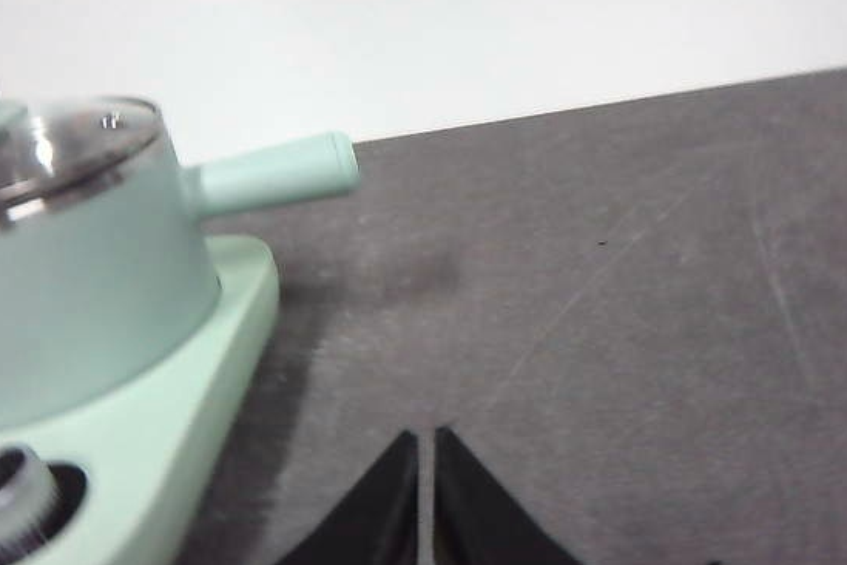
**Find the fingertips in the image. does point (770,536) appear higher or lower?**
In the image, point (770,536) appears lower than the fingertips.

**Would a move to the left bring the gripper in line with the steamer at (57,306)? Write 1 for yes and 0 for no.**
1

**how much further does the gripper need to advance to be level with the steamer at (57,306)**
150 mm along the approach axis.

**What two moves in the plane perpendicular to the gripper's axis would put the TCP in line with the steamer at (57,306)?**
The gripper should go 145 mm left and 35 mm down.

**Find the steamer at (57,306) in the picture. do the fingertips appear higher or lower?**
In the picture, the fingertips appear lower than the steamer at (57,306).

